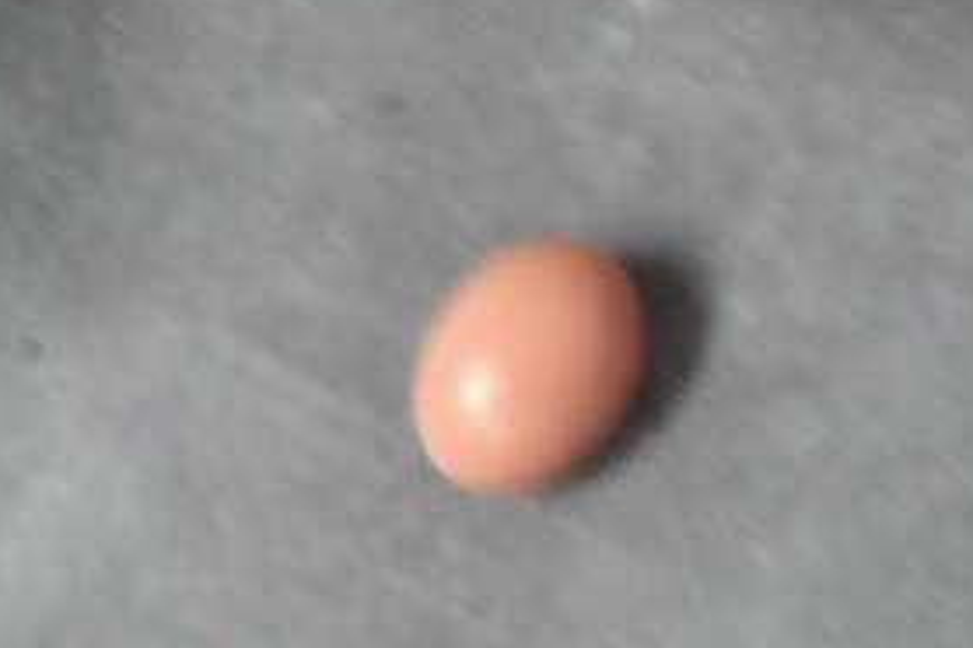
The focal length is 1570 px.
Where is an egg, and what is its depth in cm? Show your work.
Location: (530, 359)
Opposite edges: (530, 239), (530, 488)
Size in pixels = 488 - 239 = 249 px
Real size: about 5.5 cm
Depth = focal length * real size / size in pixels = 1570 * 5.5 / 249 = 34.7 cm
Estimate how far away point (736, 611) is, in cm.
33.0
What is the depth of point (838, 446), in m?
0.332
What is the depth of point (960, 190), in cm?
33.9
